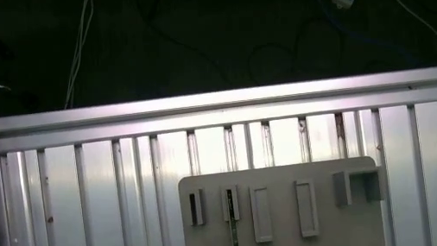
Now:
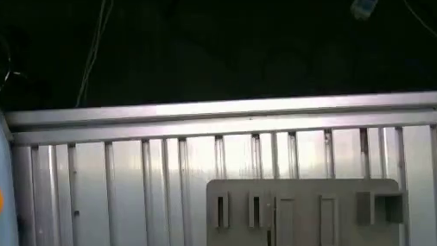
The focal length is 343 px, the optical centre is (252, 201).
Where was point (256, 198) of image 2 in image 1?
[229, 190]
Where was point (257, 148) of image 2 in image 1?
[231, 141]
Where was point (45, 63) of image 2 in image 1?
[28, 74]
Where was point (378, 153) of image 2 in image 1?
[355, 136]
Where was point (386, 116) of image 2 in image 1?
[361, 98]
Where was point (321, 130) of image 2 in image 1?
[295, 118]
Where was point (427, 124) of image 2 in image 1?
[404, 104]
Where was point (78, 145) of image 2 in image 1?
[47, 150]
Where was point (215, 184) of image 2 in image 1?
[187, 180]
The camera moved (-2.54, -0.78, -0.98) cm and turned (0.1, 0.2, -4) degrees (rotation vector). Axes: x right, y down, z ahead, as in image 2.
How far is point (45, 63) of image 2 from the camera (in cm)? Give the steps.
In image 1: (28, 74)
Lens distortion: small
With the camera's turn undone = (28, 74) rotated by (-0.1, -0.2, 4) degrees = (36, 59)
Disparity in x = 36 − 45 = -9 px, too small to triangulate
Depth by eye ≈ 118.9 cm
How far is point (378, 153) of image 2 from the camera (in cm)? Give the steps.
In image 1: (355, 136)
Lens distortion: small
With the camera's turn undone = (355, 136) rotated by (-0.1, -0.2, 4) degrees = (358, 144)
Disparity in x = 358 − 378 = -20 px
Pixels from centre = 358 − 252 = 106 px
Depth = (focal length × move right − pixels from centre × move ahead) ÷ disparity = (343 × (-2.54) − 106 × (-0.98)) ÷ (-20) = (-871.22 − (-103.88)) ÷ (-20) = -767.34 ÷ (-20) = 38.4 cm
